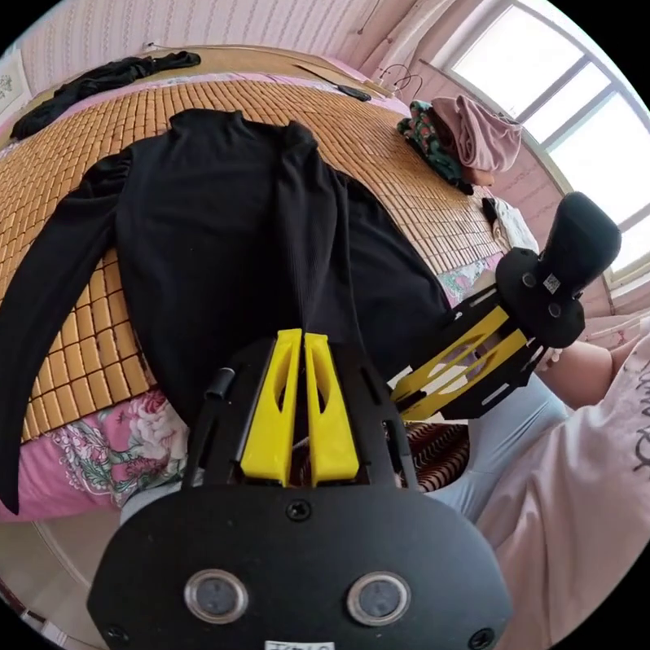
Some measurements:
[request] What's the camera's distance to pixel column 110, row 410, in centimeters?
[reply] 16.4
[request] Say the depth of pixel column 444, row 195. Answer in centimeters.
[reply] 59.4
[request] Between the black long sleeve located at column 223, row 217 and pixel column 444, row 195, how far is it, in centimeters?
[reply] 66.1
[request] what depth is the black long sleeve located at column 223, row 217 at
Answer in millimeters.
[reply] 259
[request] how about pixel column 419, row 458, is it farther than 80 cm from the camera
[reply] no
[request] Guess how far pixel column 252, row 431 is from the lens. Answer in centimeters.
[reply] 6.8
